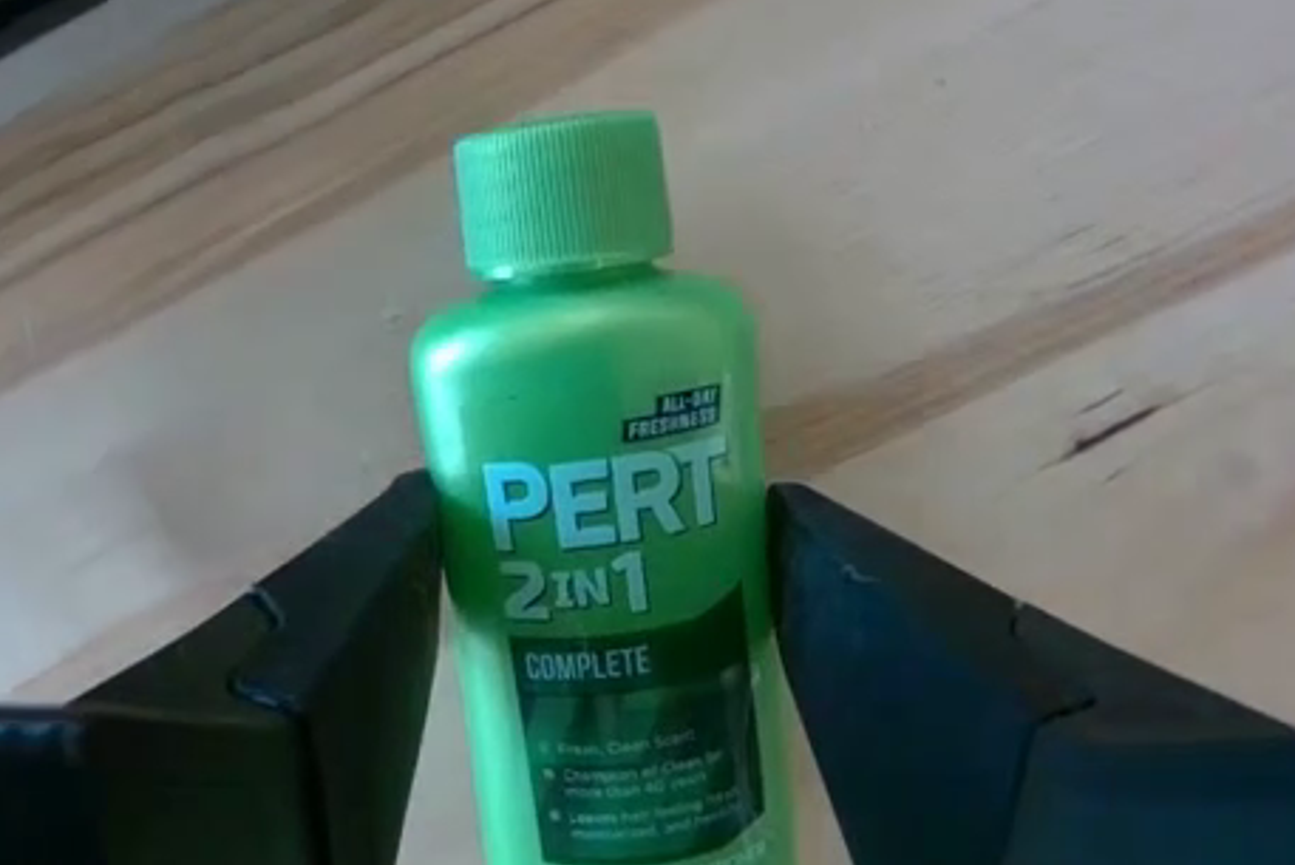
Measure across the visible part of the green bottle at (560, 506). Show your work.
Physical size ≈ 3.3 cm
Endpoints: (443, 516), (762, 491)
Size in pixels = √((762 − 443)² + (516 − 491)²) = 320 px
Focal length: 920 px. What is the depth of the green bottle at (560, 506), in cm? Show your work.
Distance from the camera = focal length × physical size / size in pixels = 920 × 3.3 / 320 = 9.5 cm
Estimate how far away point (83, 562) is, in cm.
12.0
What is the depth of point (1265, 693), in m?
0.120
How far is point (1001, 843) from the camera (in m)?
0.063
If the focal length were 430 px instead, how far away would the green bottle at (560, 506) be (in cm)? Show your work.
Distance from the camera = focal length × physical size / size in pixels = 430 × 3.3 / 320 = 4.4 cm
